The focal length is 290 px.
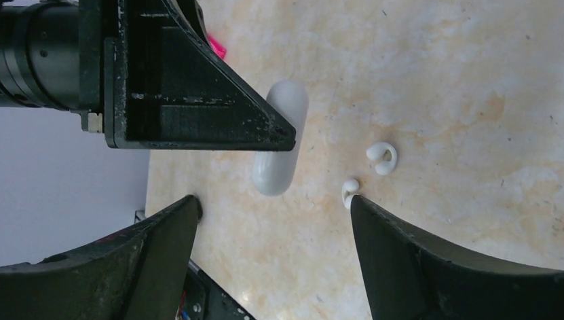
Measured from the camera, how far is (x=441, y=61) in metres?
0.224

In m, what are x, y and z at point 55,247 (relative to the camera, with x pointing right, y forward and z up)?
(-0.515, 0.659, -0.199)

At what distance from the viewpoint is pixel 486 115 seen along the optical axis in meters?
0.200

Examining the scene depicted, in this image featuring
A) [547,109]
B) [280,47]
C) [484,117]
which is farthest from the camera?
[280,47]

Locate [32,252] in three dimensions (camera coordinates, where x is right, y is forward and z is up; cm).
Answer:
(-54.4, 62.9, -20.1)

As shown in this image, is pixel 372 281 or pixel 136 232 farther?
pixel 372 281

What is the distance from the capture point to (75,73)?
0.148m

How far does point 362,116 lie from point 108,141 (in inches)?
8.37

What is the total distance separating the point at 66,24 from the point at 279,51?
0.255 metres

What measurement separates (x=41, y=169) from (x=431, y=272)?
77.6 cm

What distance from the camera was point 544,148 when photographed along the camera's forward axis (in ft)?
0.583

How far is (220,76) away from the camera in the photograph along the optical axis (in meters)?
0.141

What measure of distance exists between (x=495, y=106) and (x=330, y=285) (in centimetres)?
21.1

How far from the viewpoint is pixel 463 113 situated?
0.695 feet

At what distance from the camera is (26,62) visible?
0.146 meters

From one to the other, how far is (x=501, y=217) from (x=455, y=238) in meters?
0.033

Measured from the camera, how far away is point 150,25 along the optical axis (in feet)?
0.447

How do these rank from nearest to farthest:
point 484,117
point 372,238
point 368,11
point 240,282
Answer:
point 372,238
point 484,117
point 368,11
point 240,282

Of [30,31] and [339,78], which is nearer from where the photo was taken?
[30,31]

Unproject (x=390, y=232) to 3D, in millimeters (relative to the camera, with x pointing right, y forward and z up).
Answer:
(37, 99, -25)

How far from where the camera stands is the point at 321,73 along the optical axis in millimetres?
313

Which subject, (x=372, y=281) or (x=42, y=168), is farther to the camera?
(x=42, y=168)

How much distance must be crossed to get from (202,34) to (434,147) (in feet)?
0.616
